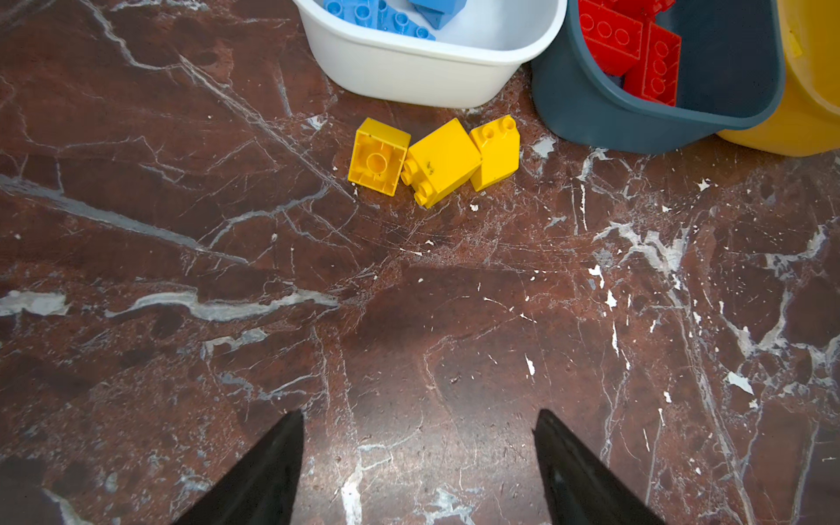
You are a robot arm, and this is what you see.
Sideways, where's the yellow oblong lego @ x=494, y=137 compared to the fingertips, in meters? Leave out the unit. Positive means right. 0.050
